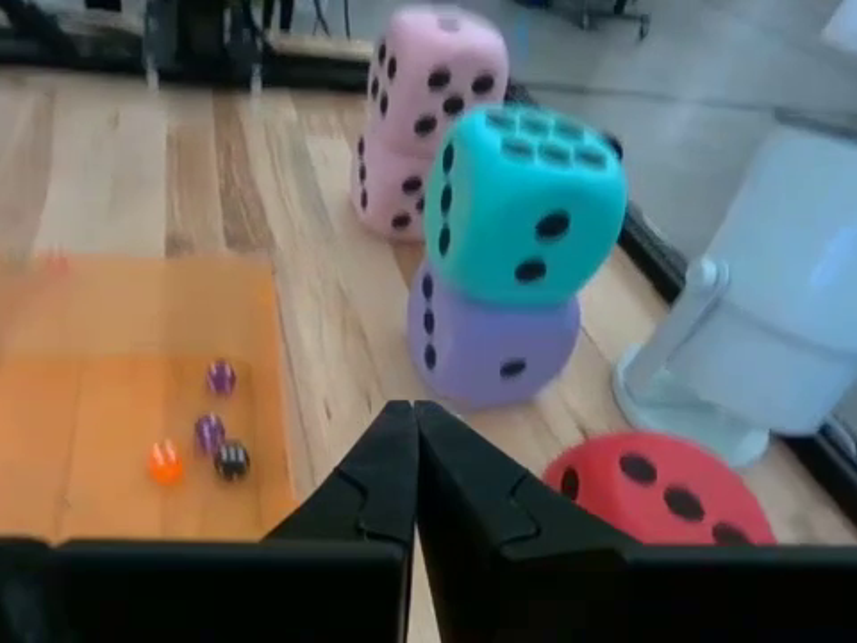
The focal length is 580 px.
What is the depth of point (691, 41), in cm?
465.9
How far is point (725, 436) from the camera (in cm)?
36.7
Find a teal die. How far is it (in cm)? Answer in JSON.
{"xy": [525, 195], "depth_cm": 26.5}
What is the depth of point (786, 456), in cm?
38.7
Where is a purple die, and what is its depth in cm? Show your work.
Position in the image: (490, 350)
Edge pixels: (408, 326), (562, 364)
Apparent span = sqrt((562 - 408)^2 + (364 - 326)^2) = 159 px
True span ≈ 9.7 cm
Depth = focal length * true span / apparent span = 580 * 9.7 / 159 = 35.4 cm
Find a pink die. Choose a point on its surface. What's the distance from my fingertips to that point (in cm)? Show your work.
Where the fingertips would meet: at (414, 424), depth ≈ 10.9 cm
Pink die: at (386, 181), depth ≈ 44.6 cm
Forward = object depth - fingertip depth = 44.6 - 10.9 = 33.7 cm
Right of the fingertips ≈ 1.1 cm
Down from the fingertips ≈ -12.9 cm
Distance = sqrt(forward^2 + right^2 + down^2) = sqrt(33.7^2 + 1.1^2 + (-12.9)^2) = 36.1 cm
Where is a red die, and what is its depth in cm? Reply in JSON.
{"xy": [636, 475], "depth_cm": 24.9}
